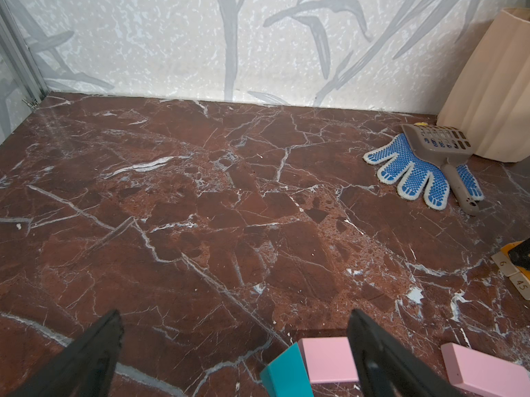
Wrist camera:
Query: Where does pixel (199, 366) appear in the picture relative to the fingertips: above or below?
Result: below
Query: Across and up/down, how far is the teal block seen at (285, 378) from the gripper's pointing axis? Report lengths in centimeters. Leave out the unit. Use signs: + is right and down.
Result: +3.9, +11.0
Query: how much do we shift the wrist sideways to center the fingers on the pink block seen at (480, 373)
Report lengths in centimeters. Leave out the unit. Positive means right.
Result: +21.3
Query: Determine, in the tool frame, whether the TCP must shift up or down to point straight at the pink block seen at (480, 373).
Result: down
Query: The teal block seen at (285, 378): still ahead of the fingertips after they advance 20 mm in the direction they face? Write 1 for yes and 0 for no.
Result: 1
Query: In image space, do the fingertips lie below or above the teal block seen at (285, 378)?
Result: above
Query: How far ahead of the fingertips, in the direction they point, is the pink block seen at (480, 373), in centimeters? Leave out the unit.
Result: 4.7
